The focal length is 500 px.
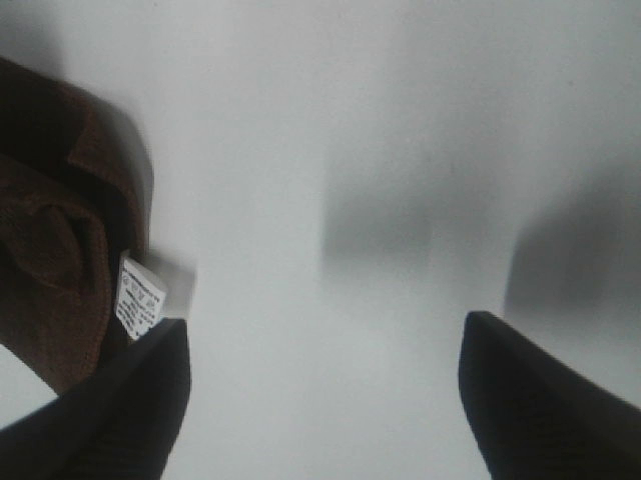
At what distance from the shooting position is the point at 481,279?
0.144 meters

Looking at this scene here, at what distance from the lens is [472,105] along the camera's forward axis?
0.134 meters

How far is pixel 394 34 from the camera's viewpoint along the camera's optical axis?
0.139 metres

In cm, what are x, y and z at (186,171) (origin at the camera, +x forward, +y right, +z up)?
(18.3, -4.9, 1.9)

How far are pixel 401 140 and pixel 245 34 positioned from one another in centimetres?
6.0

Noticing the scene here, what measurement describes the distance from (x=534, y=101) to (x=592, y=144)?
1.7cm

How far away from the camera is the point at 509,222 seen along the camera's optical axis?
0.137 metres

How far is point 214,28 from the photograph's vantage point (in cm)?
16.3

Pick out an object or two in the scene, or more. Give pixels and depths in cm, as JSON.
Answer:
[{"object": "towel", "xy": [50, 251], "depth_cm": 22.1}, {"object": "label", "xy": [141, 294], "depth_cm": 20.0}]

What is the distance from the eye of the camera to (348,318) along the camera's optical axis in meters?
0.167

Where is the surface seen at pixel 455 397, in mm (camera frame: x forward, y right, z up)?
(157, 42, -55)

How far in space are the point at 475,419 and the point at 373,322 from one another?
0.182 ft

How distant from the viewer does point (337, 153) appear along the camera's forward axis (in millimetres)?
155

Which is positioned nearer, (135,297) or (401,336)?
(401,336)

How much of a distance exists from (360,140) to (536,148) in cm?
4.9

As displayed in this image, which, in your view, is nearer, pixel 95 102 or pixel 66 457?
pixel 66 457

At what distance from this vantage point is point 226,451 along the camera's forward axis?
0.685 feet

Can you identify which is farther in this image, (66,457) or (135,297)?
(135,297)
